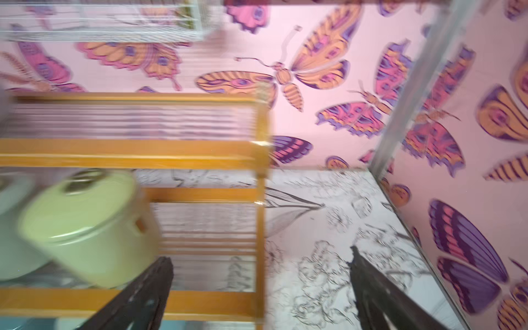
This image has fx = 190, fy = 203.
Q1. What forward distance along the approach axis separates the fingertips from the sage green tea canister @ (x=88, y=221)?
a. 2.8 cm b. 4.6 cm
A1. b

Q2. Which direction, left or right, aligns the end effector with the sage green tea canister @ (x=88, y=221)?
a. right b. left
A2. b

